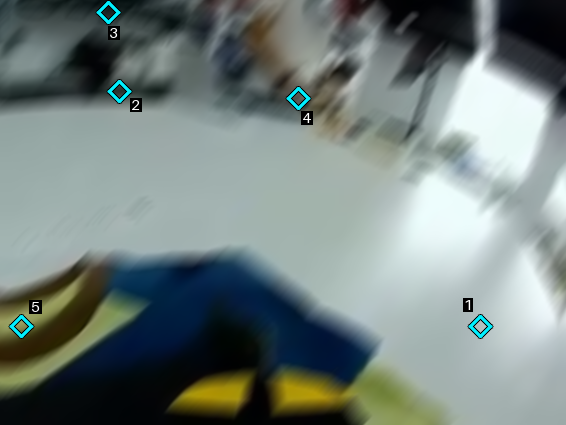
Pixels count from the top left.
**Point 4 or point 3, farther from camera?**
point 3

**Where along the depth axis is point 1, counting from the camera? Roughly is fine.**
29 cm

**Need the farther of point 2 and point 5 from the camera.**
point 2

